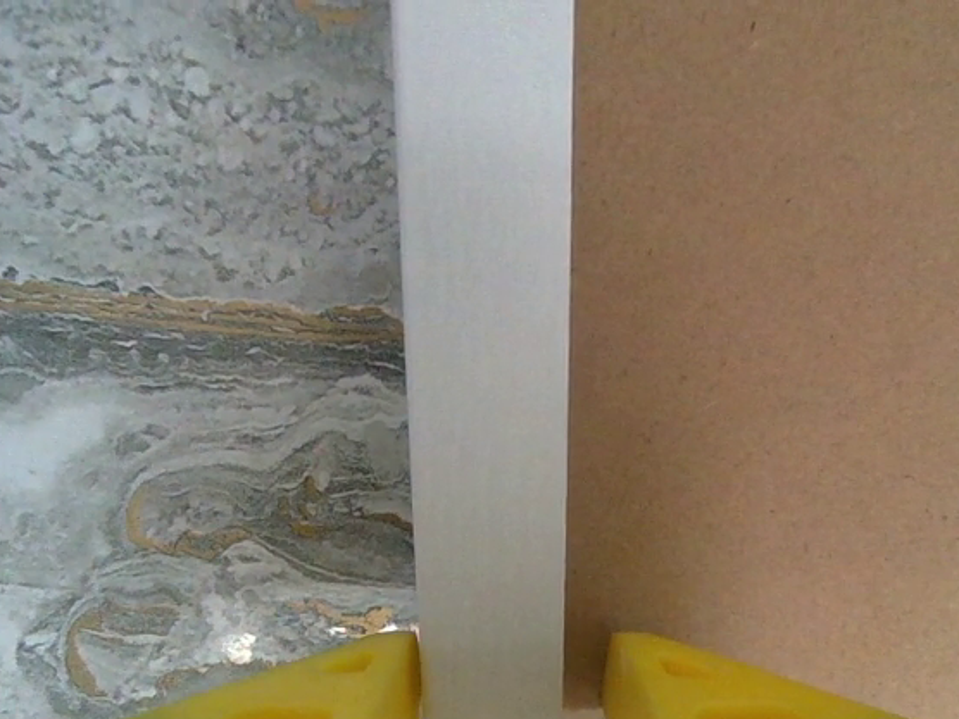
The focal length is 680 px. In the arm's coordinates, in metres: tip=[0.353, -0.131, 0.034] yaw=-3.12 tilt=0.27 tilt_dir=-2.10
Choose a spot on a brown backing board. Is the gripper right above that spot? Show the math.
Brown backing board: pixel (811, 306)
Going straight down, the gripper lands at: (516, 669)
Gap right in the picture ~ 0.044 m
Gap up in the picture ~ 0.048 m
Picture right, in the arm's axes = (cos(yaw), sin(yaw)) = (cos(-3.12), sin(-3.12)) = (-1.000, -0.022)
Picture up, in the arm's axes = (-sin(yaw), cos(yaw)) = (0.022, -1.000)
Move = gap right * picture right + gap up * picture up = 0.044 * (-1.000, -0.022) + 0.048 * (0.022, -1.000) = (-0.043, -0.049) m
Target = tip + move = (0.353, -0.131) + (-0.043, -0.049) = (0.310, -0.180) m
Length of the move = sqrt((-0.043)**2 + (-0.049)**2) = 0.065 m
Lined up (within 0.02 m)? 0.065 >= 0.02, so no
